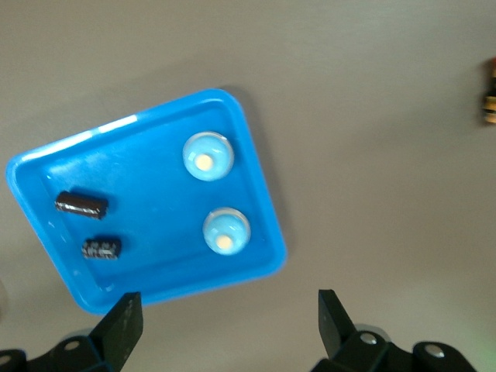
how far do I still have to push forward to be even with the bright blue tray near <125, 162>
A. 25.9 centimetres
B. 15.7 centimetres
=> A.
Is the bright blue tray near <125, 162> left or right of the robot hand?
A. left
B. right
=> A.
